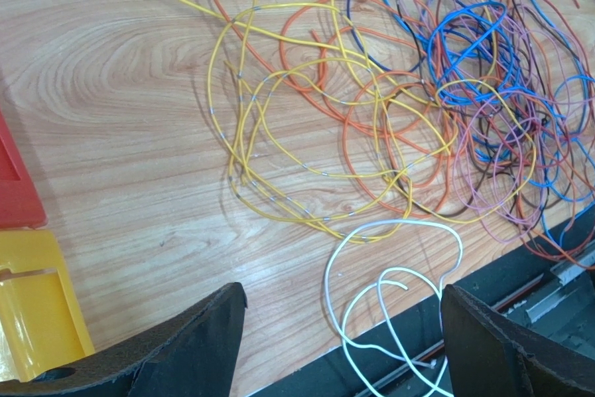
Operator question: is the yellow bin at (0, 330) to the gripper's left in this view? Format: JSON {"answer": true}
